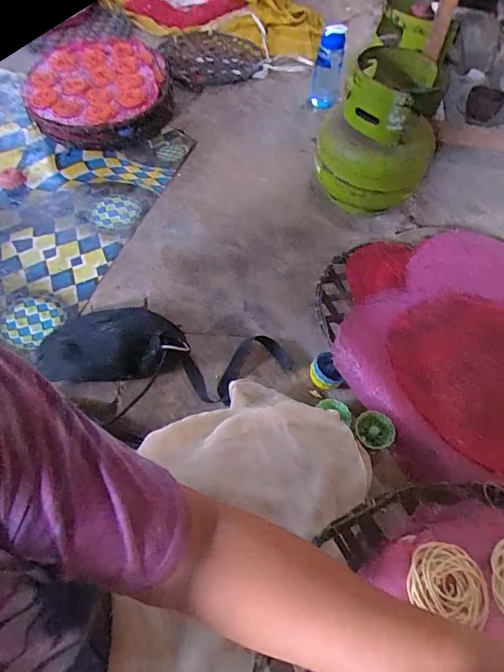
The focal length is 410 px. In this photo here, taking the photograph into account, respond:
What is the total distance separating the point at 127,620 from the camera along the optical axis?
0.354 m

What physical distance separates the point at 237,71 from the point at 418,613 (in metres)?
1.739

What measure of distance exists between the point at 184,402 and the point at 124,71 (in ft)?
3.484

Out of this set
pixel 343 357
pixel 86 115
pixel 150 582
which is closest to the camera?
pixel 150 582

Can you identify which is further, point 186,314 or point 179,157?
point 179,157

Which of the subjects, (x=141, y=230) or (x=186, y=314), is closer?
(x=186, y=314)

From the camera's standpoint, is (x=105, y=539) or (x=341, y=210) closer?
(x=105, y=539)

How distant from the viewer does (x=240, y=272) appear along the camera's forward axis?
3.047ft

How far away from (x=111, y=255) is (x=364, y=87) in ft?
2.096

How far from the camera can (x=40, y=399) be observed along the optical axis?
227 millimetres

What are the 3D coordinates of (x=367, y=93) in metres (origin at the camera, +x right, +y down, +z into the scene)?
(0.231, -0.487, 0.830)

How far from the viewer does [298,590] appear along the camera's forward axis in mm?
295

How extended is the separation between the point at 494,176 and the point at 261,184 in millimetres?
648

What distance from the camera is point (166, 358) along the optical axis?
71.8cm

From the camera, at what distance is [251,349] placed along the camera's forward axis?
2.619 feet

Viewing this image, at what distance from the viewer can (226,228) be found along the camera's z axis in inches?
39.72

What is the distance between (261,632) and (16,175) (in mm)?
1189

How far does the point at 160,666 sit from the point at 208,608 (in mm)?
124

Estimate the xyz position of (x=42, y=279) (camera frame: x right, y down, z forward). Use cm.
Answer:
(-45.3, -12.1, 89.5)

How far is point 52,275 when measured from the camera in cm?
89.8

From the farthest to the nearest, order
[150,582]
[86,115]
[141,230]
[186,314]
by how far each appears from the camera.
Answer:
[86,115] → [141,230] → [186,314] → [150,582]

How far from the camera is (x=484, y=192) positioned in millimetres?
1176

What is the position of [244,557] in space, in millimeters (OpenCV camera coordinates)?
(-6, 164, 306)
